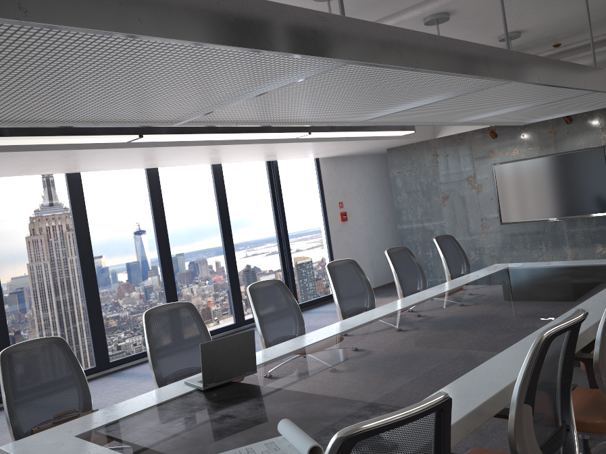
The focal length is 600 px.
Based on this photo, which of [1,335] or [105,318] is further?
[105,318]

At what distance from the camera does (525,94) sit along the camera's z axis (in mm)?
4554

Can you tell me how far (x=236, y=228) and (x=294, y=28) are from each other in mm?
7090

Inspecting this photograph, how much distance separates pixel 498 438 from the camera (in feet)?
13.2

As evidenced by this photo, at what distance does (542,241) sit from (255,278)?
4401mm

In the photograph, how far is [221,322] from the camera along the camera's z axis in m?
8.92

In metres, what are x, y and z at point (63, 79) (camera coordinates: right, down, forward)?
(-0.89, -0.55, 2.22)

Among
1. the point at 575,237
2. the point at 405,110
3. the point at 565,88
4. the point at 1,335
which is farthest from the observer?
the point at 575,237

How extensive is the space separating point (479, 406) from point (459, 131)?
767 cm

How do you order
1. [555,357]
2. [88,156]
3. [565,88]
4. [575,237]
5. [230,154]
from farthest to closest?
1. [575,237]
2. [230,154]
3. [88,156]
4. [565,88]
5. [555,357]

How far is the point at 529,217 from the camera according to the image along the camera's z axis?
8981mm

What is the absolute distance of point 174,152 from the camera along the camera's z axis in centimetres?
667

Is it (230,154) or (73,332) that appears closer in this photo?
(73,332)

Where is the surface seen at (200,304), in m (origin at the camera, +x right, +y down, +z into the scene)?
(-1.49, 1.13, 8.66)

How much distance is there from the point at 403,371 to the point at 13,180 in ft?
18.0

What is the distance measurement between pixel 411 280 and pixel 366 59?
3.84 metres

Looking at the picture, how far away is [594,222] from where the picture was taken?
27.9 ft

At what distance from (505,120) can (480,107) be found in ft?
5.20

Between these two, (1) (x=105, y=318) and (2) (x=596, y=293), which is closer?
(2) (x=596, y=293)

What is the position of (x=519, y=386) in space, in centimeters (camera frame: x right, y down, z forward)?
(78, 58, 219)

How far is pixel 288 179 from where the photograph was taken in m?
10.1

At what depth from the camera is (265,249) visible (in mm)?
9686

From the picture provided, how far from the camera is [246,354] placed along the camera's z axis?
358cm
